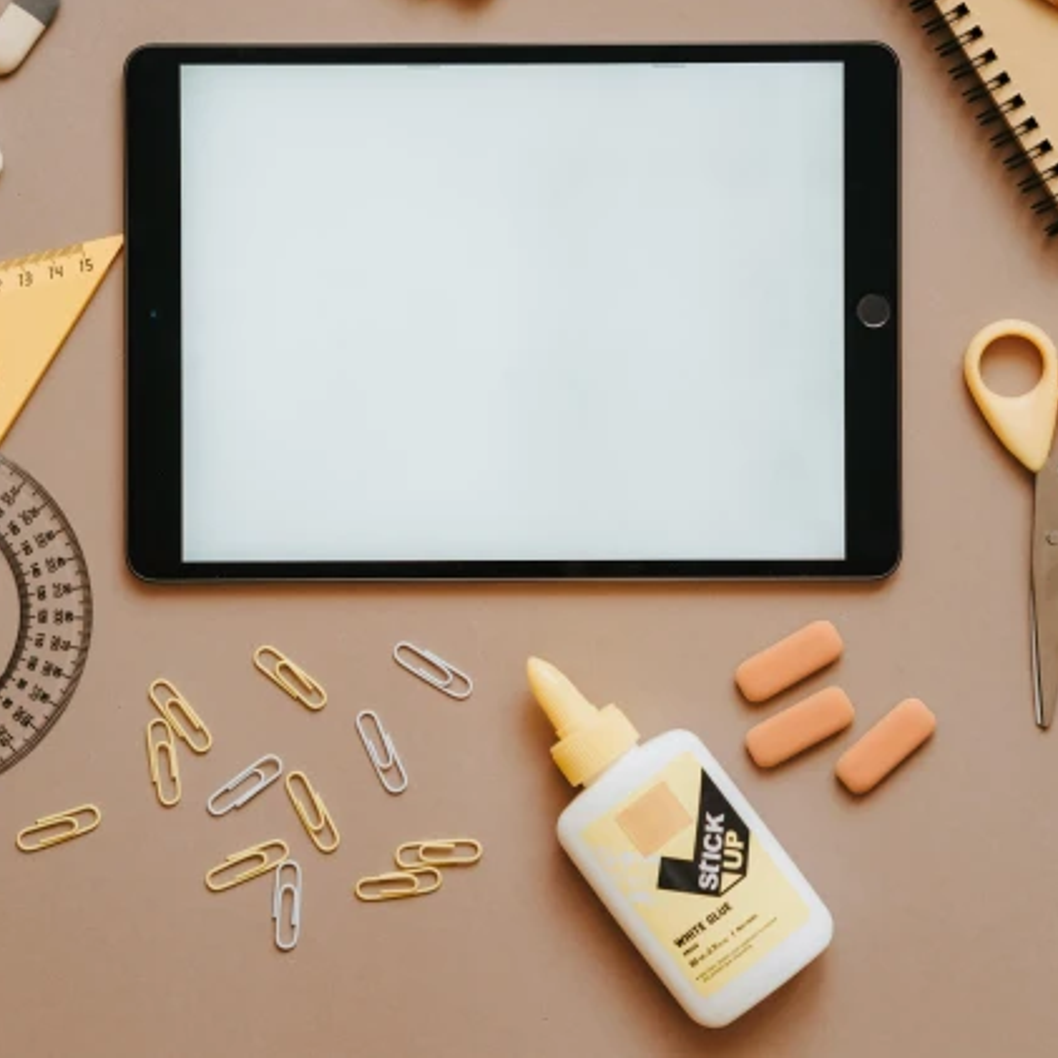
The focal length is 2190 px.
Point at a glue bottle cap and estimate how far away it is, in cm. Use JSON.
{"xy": [579, 725], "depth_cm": 66.1}
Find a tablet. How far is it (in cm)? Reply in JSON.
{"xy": [516, 310], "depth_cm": 67.7}
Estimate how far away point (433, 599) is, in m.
0.68
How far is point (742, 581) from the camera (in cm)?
68.1
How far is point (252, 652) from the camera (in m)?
0.68
